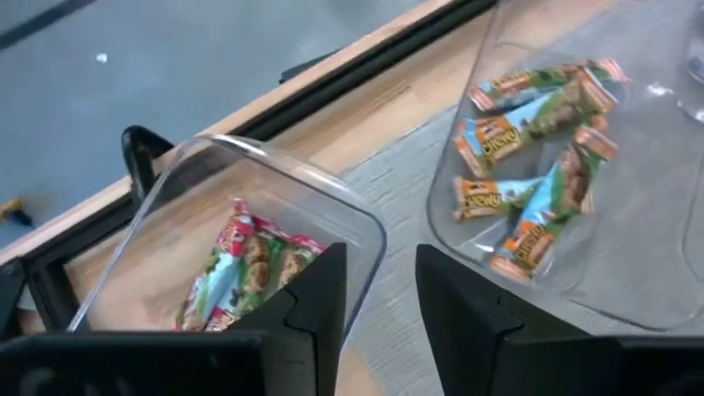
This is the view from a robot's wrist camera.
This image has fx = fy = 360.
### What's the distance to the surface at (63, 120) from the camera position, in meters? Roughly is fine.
roughly 1.4m

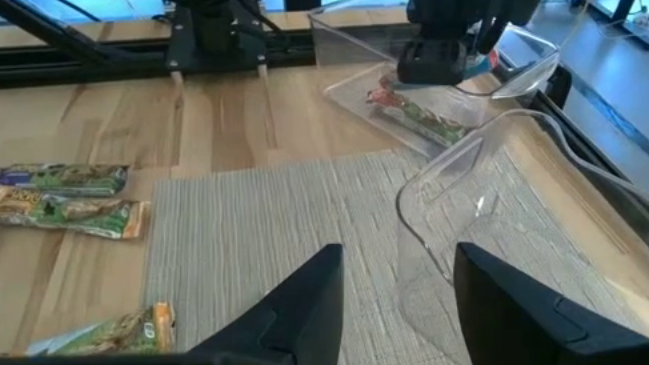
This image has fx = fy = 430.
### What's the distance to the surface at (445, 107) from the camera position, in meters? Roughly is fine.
roughly 0.4m

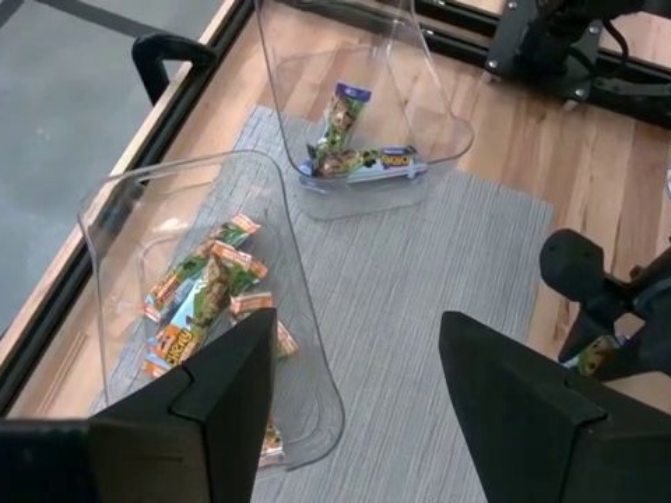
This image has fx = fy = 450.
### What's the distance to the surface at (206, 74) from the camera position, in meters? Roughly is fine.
roughly 0.6m

